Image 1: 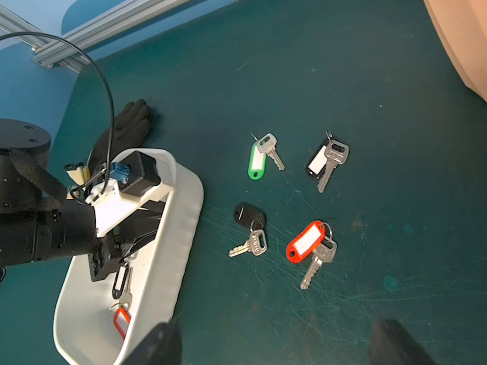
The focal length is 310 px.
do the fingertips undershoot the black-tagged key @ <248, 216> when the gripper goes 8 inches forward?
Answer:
Yes
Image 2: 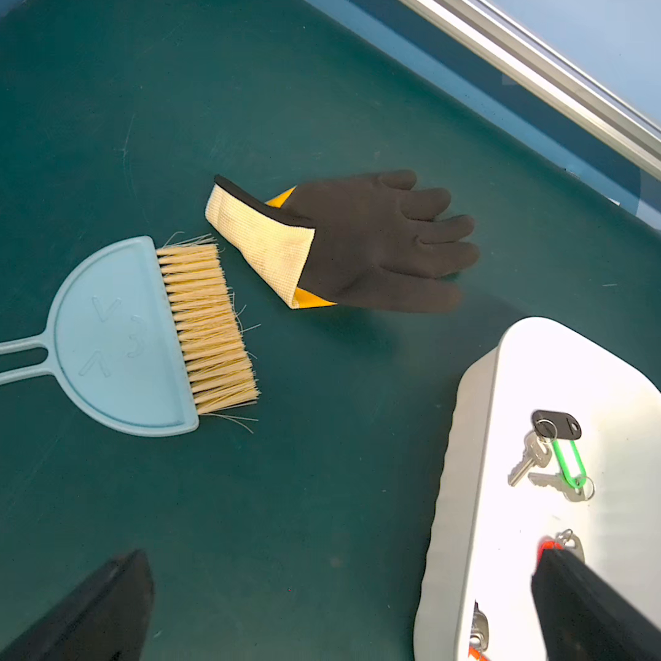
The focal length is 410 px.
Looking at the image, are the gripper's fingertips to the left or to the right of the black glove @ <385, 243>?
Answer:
Left
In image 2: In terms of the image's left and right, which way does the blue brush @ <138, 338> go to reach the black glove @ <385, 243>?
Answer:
Right
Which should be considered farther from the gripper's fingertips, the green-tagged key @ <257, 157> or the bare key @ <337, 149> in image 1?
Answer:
The green-tagged key
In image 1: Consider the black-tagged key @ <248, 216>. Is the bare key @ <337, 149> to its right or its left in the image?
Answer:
Right
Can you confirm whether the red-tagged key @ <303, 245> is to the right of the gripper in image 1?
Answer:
Yes
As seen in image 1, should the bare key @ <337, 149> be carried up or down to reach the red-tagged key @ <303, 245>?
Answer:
Down
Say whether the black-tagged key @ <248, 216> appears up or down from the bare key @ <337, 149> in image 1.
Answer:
Down
